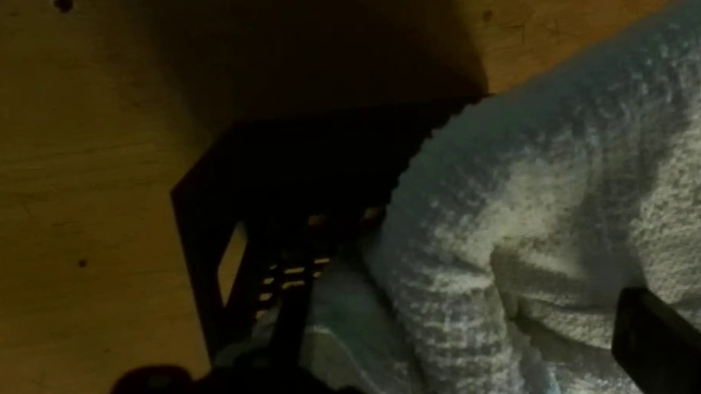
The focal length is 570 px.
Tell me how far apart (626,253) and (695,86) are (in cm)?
4.8

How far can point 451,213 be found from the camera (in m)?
0.147

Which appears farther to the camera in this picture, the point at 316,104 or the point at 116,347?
the point at 116,347

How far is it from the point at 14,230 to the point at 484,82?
0.848 feet

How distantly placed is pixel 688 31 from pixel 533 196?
5.1cm

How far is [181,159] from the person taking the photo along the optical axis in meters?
0.298

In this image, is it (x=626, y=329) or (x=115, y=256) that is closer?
(x=626, y=329)

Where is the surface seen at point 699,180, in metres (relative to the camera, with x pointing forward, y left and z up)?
(0.144, -0.088, 0.004)

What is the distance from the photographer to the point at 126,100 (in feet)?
0.943

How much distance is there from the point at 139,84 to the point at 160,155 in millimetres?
36

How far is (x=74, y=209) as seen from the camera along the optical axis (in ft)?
0.993

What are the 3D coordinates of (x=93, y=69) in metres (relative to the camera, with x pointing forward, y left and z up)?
(0.282, 0.125, 0.062)

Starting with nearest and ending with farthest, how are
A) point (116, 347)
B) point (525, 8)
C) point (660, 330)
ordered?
point (660, 330) → point (525, 8) → point (116, 347)

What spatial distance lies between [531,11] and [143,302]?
0.258 m

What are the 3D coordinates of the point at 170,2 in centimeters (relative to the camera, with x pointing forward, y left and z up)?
(27.5, 8.4, 9.1)

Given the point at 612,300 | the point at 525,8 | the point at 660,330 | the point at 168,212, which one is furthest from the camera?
the point at 168,212

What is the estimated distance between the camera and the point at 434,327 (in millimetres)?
152

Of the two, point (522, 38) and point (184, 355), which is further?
point (184, 355)

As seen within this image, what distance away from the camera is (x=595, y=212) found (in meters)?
0.152

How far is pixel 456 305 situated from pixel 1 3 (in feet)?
0.837

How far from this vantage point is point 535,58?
0.290m

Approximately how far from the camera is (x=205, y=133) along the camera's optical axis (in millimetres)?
294

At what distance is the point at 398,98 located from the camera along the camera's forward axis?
0.293 m
